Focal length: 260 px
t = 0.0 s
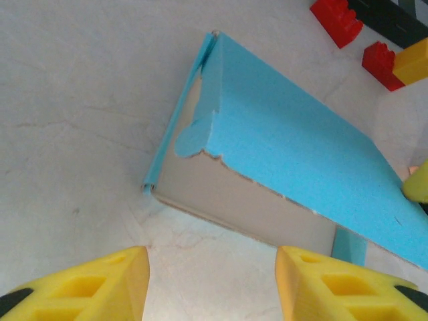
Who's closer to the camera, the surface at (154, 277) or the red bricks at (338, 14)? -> Should be the surface at (154, 277).
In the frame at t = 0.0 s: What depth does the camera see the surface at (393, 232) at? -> About 6.4 inches.
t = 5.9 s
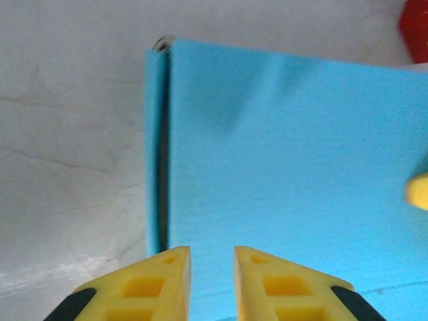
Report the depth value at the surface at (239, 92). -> It's about 4.2 inches away.
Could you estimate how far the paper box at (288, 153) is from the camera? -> That's 4.6 inches.
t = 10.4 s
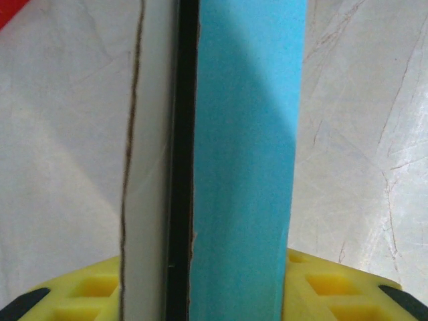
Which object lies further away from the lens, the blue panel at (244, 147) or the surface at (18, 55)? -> The surface at (18, 55), it's more distant.
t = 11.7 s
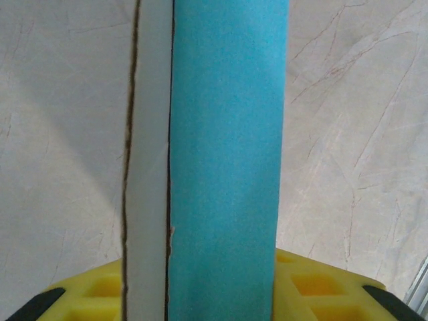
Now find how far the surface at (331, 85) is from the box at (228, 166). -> They're about 7.0 inches apart.
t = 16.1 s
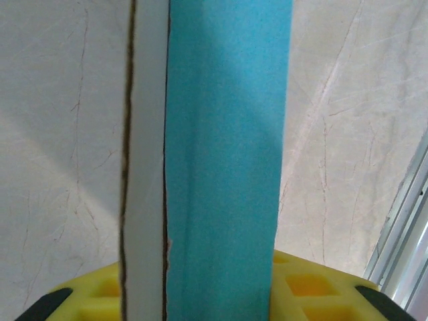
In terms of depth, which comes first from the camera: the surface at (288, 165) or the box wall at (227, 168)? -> The box wall at (227, 168) sits closer.
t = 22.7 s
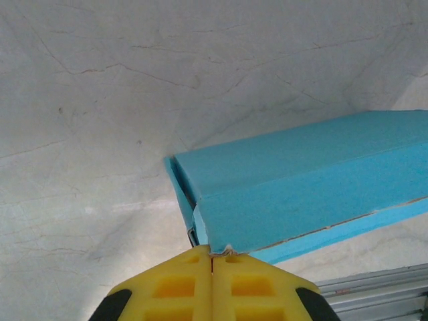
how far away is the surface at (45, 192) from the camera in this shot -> Maybe 8.1 inches.
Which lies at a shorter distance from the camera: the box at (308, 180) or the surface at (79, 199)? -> The closer one is the box at (308, 180).
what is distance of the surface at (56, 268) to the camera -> Roughly 8.9 inches.
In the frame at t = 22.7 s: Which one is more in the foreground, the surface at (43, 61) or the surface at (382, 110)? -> That would be the surface at (43, 61).
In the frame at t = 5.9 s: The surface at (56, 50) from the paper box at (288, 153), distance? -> About 4.2 inches apart.
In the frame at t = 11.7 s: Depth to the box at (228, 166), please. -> The camera is 2.3 inches from the box at (228, 166).
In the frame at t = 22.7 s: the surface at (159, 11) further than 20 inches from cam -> no
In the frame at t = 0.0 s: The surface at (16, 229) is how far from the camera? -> It's about 6.0 inches away.
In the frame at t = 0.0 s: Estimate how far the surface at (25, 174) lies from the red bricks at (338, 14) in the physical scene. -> roughly 13.9 inches
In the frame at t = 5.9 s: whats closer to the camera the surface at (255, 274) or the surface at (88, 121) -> The surface at (255, 274) is closer.
